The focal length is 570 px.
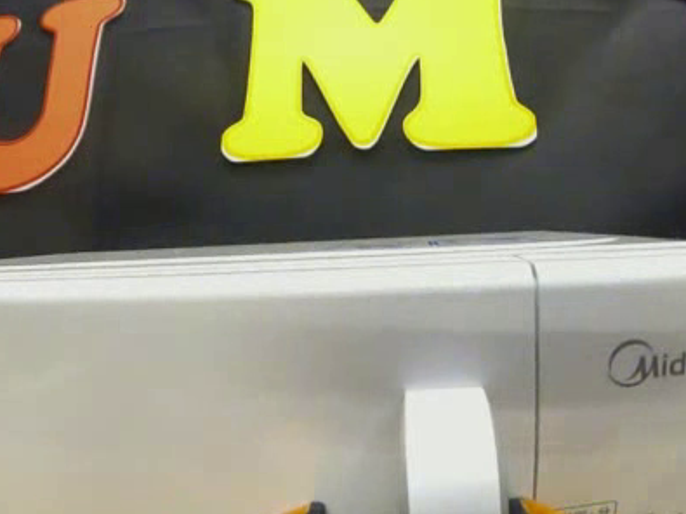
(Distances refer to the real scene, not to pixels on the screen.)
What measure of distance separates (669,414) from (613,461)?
0.021 m

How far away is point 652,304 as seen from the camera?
0.400 ft

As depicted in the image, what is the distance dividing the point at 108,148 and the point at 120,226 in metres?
0.105

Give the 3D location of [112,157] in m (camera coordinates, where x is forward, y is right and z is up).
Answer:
(0.597, -0.270, 0.131)

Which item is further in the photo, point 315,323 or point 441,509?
point 315,323

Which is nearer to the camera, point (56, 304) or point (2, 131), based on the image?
point (56, 304)

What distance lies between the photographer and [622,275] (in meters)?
0.124

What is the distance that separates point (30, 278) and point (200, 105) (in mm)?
506

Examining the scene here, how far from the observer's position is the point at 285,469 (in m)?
0.132

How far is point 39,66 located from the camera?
0.603 meters

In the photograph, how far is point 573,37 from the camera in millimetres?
546

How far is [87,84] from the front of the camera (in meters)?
0.602

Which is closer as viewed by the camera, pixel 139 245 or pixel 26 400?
pixel 26 400

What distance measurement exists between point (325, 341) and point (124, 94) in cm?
58.6

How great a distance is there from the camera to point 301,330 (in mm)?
130

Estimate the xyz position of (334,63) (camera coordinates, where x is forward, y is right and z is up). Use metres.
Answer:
(0.590, -0.015, 0.246)

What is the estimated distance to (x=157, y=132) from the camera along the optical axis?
0.597m
